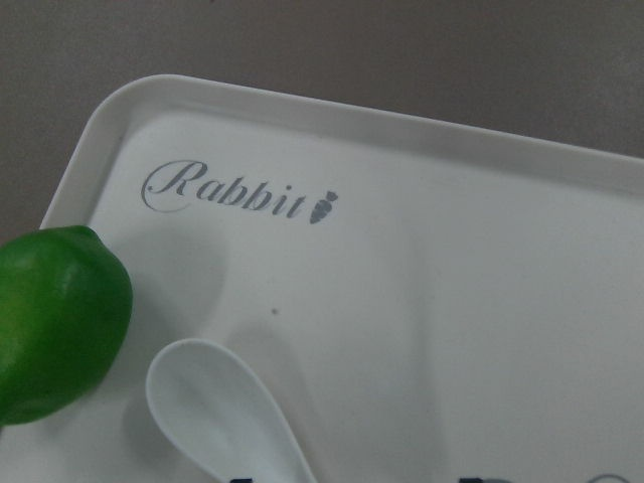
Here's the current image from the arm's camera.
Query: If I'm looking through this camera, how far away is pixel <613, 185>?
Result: 20.1 cm
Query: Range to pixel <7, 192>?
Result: 21.6 cm
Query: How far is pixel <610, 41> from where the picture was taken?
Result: 22.5 cm
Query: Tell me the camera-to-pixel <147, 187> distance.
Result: 21.3 cm
